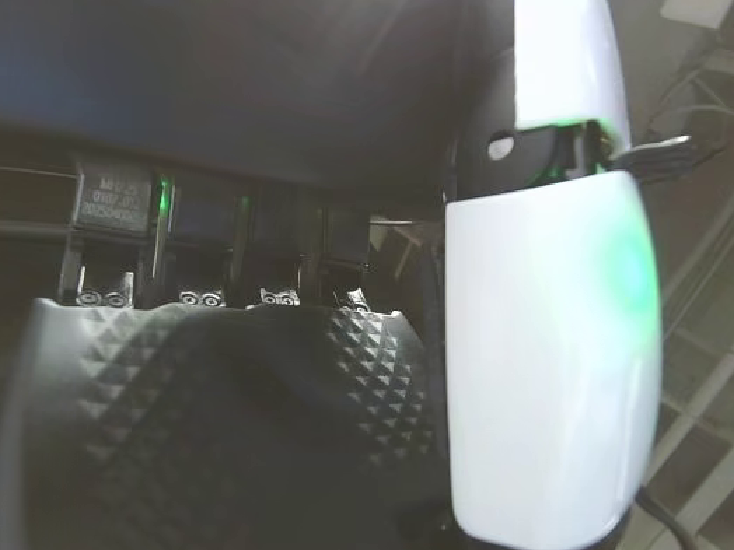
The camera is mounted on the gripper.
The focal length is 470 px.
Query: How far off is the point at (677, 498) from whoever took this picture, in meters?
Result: 1.842
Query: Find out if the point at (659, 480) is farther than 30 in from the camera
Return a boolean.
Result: True
